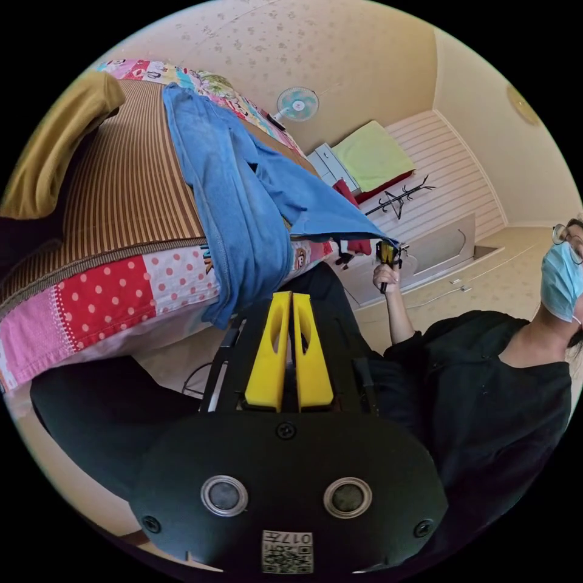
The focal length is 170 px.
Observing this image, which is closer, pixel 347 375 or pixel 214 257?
pixel 347 375

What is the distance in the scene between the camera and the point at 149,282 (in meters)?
0.169

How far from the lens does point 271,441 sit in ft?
0.138

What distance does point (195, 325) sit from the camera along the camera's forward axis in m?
0.328

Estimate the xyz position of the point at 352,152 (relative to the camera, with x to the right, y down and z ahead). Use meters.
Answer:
(0.786, -1.954, 1.753)

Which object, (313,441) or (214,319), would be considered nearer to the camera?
(313,441)

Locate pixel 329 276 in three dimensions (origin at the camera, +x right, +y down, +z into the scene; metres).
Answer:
(0.129, -0.077, 0.624)

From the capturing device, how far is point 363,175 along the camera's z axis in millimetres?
1829

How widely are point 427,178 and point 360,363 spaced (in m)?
2.870

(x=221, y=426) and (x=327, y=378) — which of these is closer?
(x=221, y=426)

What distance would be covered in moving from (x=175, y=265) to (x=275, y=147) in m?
1.010

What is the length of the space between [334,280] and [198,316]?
0.472 m

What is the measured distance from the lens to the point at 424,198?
1709mm

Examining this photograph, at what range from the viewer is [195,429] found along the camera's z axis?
42mm

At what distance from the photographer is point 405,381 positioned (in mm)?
306

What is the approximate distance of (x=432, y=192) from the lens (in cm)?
162.1

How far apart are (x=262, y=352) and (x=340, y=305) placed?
509 millimetres

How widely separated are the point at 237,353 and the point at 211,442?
4.3 cm

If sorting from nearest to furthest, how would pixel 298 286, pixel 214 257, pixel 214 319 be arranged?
pixel 214 257 → pixel 214 319 → pixel 298 286

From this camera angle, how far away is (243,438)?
0.138 feet

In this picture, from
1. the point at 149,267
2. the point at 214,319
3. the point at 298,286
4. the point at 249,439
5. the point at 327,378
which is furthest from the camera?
the point at 298,286

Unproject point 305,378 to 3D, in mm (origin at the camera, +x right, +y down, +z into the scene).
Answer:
(5, 34, 68)

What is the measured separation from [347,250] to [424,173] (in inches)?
86.30
